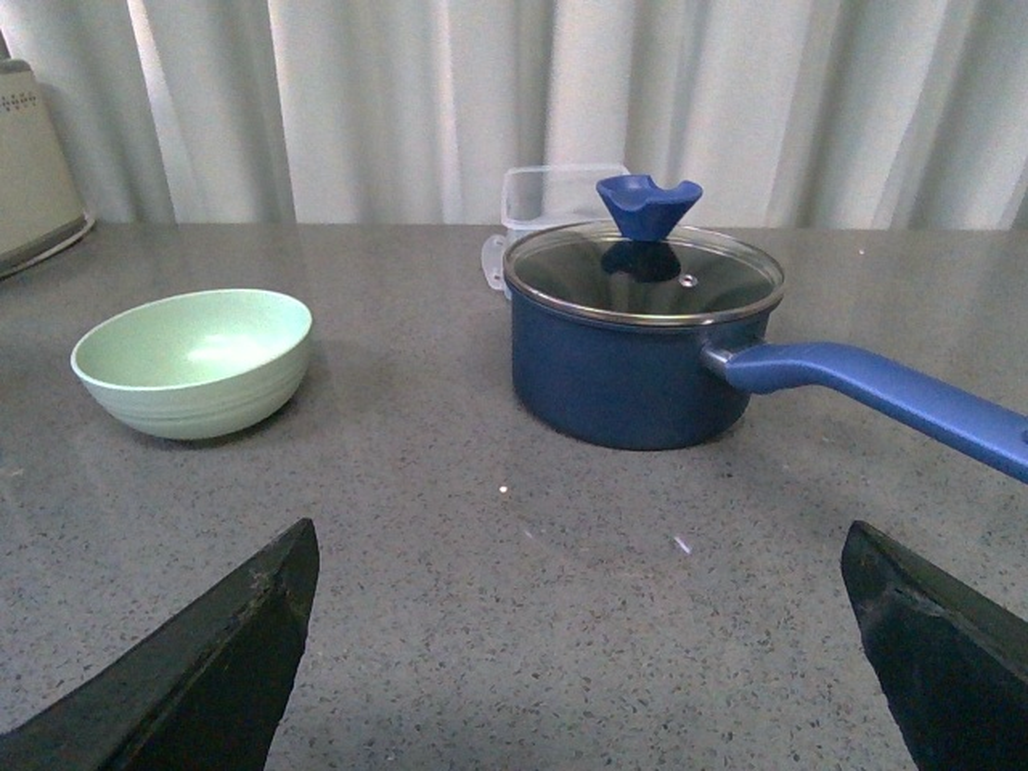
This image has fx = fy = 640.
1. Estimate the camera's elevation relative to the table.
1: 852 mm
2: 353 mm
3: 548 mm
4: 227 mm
4
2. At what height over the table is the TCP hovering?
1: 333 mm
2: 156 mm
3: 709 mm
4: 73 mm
2
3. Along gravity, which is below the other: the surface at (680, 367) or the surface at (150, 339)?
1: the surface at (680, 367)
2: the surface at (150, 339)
2
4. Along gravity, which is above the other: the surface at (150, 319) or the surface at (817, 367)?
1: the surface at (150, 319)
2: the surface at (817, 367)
2
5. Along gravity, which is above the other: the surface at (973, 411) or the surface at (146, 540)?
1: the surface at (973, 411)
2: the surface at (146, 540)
1
